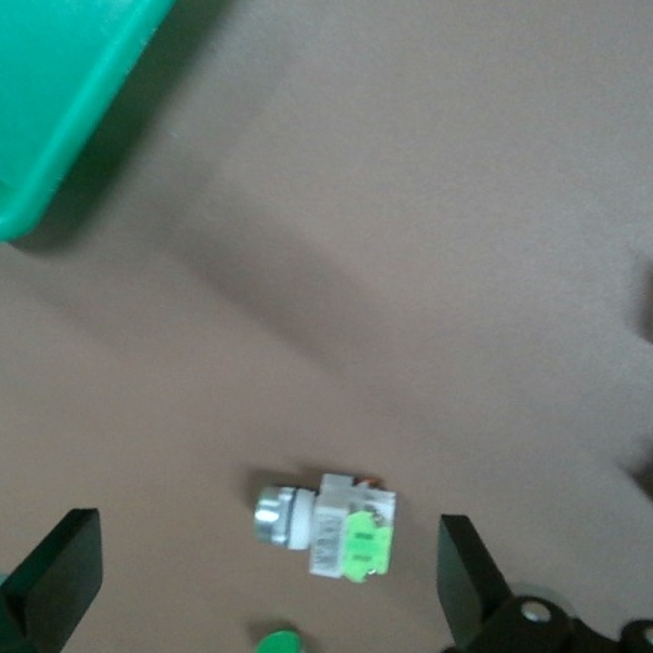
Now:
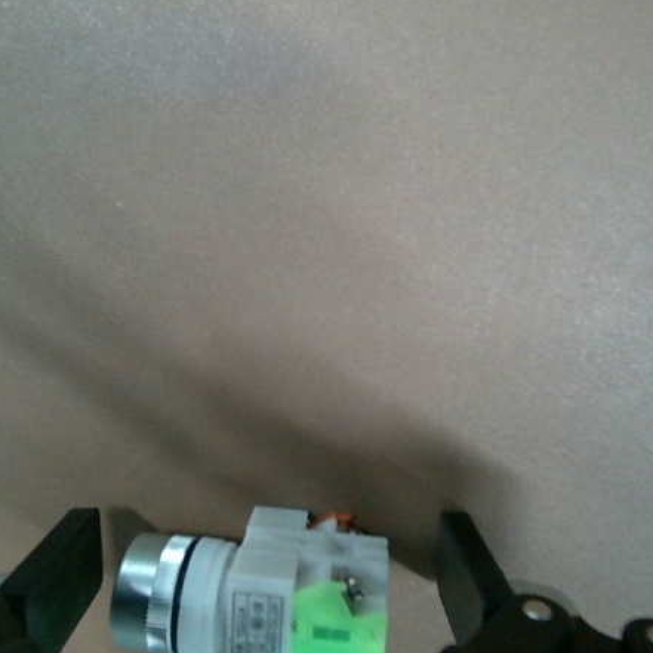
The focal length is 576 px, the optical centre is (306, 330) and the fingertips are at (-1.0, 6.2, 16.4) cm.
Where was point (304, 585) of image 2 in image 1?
[352, 513]
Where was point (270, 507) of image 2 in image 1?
[333, 474]
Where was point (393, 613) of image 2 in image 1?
[396, 530]
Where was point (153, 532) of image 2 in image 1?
[273, 484]
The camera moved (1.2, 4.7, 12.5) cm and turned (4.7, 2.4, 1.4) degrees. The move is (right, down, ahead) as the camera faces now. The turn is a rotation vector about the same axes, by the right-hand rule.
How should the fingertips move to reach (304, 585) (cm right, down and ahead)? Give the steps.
In image 1: (352, 513)
Lens distortion: small
Without the rotation = (352, 513) rotated by (-4.7, -2.4, -1.4) degrees = (334, 565)
Shift in x = 334 - 304 = 30 px
Pixels from centre = 334 - 306 = 28 px
Depth = (focal length × move right - pixels from centre × move ahead) / shift = (576 × 1.2 - 28 × 12.5) / 30 = (691.2 - 350) / 30 = 341.2 / 30 = 11.4 cm
Right of the camera = (x - centre x) × depth / focal length = (304 - 306) × 11.4 / 576 = 0.0 cm
Down from the camera = (y - centre y) × depth / focal length = (585 - 330) × 11.4 / 576 = 5.0 cm
From the fingertips = (right, down, depth) - fingertips = (0.0, 5.0, 11.4) - (-1.0, 6.2, 16.4) = (1.0, -1.2, -5.0) cm
Between the fingers? maybe
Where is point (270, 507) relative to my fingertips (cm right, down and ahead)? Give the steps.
In image 1: (333, 474)
Lens distortion: small
Without the rotation = (333, 474) rotated by (-4.7, -2.4, -1.4) degrees = (313, 525)
Shift in x = 313 - 270 = 43 px
Pixels from centre = 313 - 306 = 7 px
Depth = (focal length × move right - pixels from centre × move ahead) / shift = (576 × 1.2 - 7 × 12.5) / 43 = (691.2 - 87.5) / 43 = 603.7 / 43 = 14.0 cm
Right of the camera = (x - centre x) × depth / focal length = (270 - 306) × 14.0 / 576 = -0.9 cm
Down from the camera = (y - centre y) × depth / focal length = (507 - 330) × 14.0 / 576 = 4.3 cm
From the fingertips = (right, down, depth) - fingertips = (-0.9, 4.3, 14.0) - (-1.0, 6.2, 16.4) = (0.1, -1.9, -2.4) cm
Between the fingers? no
